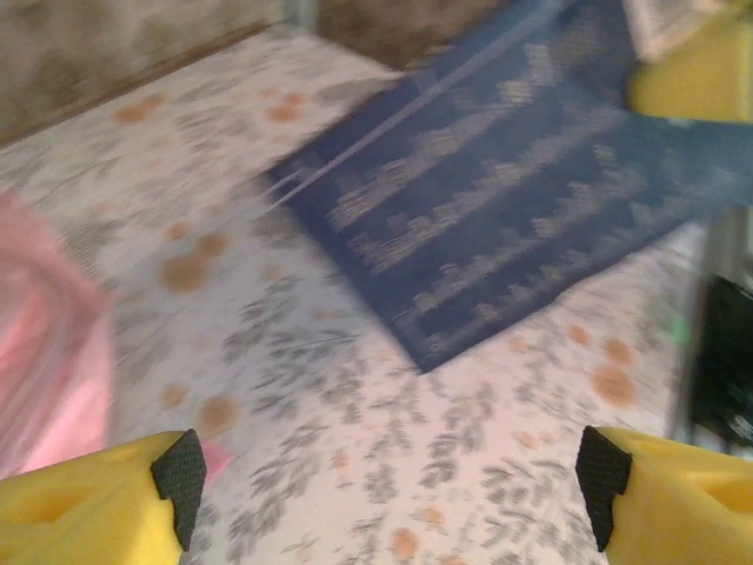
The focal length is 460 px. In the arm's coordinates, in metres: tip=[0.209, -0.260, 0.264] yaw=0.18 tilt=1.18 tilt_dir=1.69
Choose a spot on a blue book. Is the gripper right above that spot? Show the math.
Blue book: pixel (506, 200)
Where the gripper would land: below the image
Error right in the image: about 0.054 m
Error up in the image: about 0.115 m
Image right, in the arm's axes = (cos(yaw), sin(yaw)) = (cos(0.18), sin(0.18)) = (0.984, 0.179)
Image up, in the arm's axes = (-sin(yaw), cos(yaw)) = (-0.179, 0.984)
Move = error right * image right + error up * image up = 0.054 * (0.984, 0.179) + 0.115 * (-0.179, 0.984) = (0.033, 0.123) m
Target = tip + move = (0.209, -0.260) + (0.033, 0.123) = (0.242, -0.137) m
Length of the move = sqrt(0.033^2 + 0.123^2) = 0.127 m
Lined up (within 0.02 m)? 0.127 >= 0.02, so no
